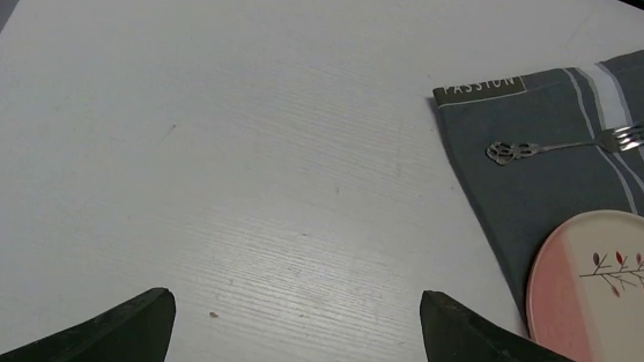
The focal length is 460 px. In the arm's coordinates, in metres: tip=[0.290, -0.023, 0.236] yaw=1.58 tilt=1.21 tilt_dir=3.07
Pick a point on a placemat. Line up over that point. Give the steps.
Placemat: pixel (524, 198)
Where the gripper would land: (244, 354)
Error right in the picture: about 0.259 m
Error up in the picture: about 0.152 m
Picture right, in the arm's axes = (cos(yaw), sin(yaw)) = (cos(1.58), sin(1.58)) = (-0.009, 1.000)
Picture up, in the arm's axes = (-sin(yaw), cos(yaw)) = (-1.000, -0.009)
Move = error right * picture right + error up * picture up = 0.259 * (-0.009, 1.000) + 0.152 * (-1.000, -0.009) = (-0.154, 0.258) m
Target = tip + move = (0.290, -0.023) + (-0.154, 0.258) = (0.136, 0.235) m
Length of the move = sqrt((-0.154)^2 + 0.258^2) = 0.300 m
Lined up before the move (within 0.02 m)? 0.300 >= 0.02, so no
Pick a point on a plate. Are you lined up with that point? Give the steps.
Plate: pixel (609, 283)
Where the gripper would land: (244, 354)
Error right in the picture: about 0.338 m
Error up in the picture: about 0.071 m
Picture right, in the arm's axes = (cos(yaw), sin(yaw)) = (cos(1.58), sin(1.58)) = (-0.009, 1.000)
Picture up, in the arm's axes = (-sin(yaw), cos(yaw)) = (-1.000, -0.009)
Move = error right * picture right + error up * picture up = 0.338 * (-0.009, 1.000) + 0.071 * (-1.000, -0.009) = (-0.074, 0.337) m
Target = tip + move = (0.290, -0.023) + (-0.074, 0.337) = (0.216, 0.314) m
Length of the move = sqrt((-0.074)^2 + 0.337^2) = 0.345 m
Lined up (within 0.02 m)? 0.345 >= 0.02, so no
